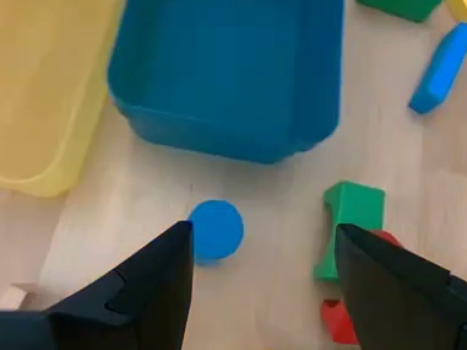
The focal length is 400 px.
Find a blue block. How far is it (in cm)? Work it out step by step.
Position in the image: (451, 52)
Opposite edges: (420, 113), (466, 23)
Span in the image = √((466 - 420)² + (113 - 23)²) = 101 px
Real span ≈ 8.0 cm
Depth = focal length × real span / span in the image = 400 × 8.0 / 101 = 31.7 cm
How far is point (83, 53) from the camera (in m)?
0.276
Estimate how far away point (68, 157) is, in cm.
21.0
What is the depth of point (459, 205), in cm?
28.7
